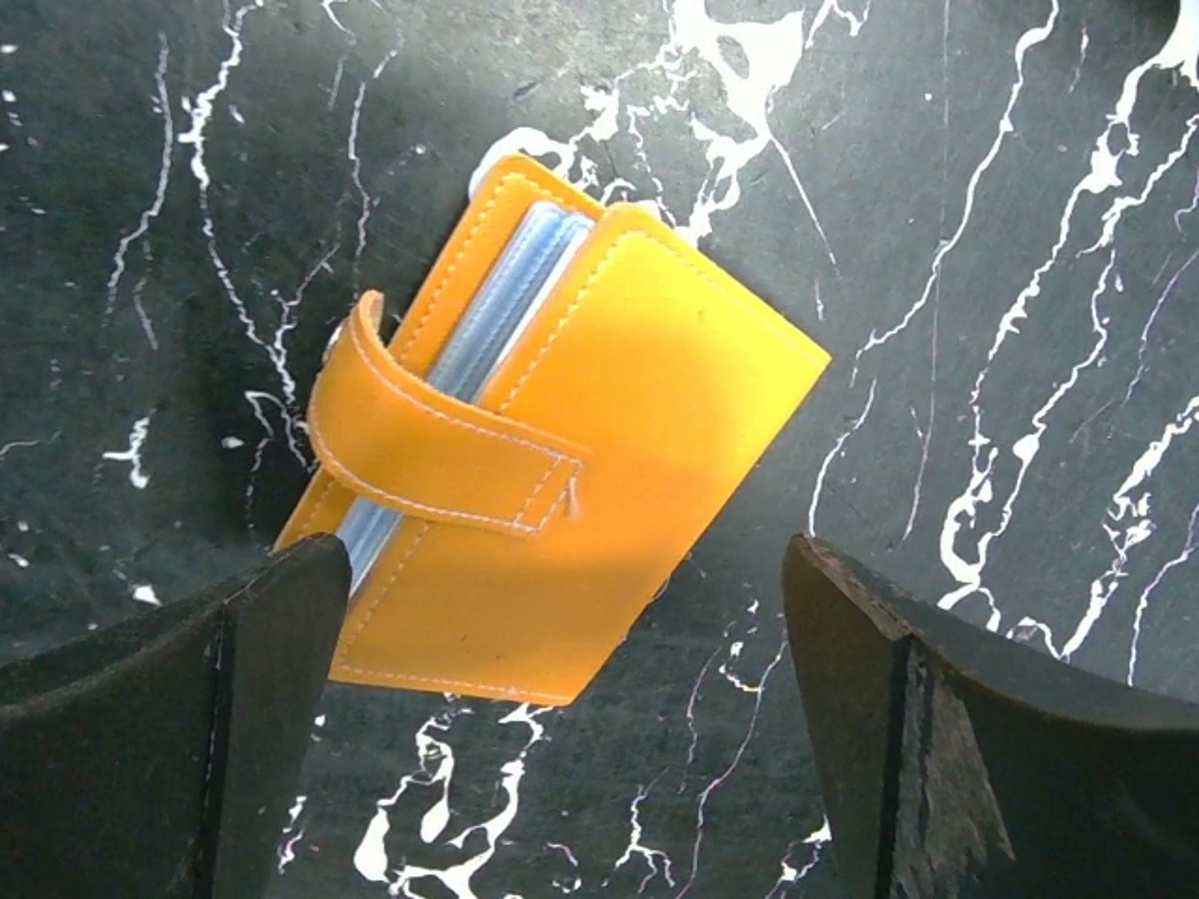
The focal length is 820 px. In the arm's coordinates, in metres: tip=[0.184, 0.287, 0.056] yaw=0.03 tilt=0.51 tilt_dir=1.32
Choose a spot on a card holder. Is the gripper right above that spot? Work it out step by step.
Card holder: pixel (544, 441)
Where the gripper would land: (553, 527)
Gap right in the picture ≈ -0.002 m
Gap up in the picture ≈ 0.021 m
Picture right, in the arm's axes = (cos(yaw), sin(yaw)) = (cos(0.03), sin(0.03)) = (1.000, 0.030)
Picture up, in the arm's axes = (-sin(yaw), cos(yaw)) = (-0.030, 1.000)
Move = gap right × picture right + gap up × picture up = -0.002 × (1.000, 0.030) + 0.021 × (-0.030, 1.000) = (-0.003, 0.021) m
Target = tip + move = (0.184, 0.287) + (-0.003, 0.021) = (0.181, 0.308) m
Length of the move = √((-0.003)² + 0.021²) = 0.021 m
Lined up (within 0.02 m)? 0.021 ≥ 0.02, so no
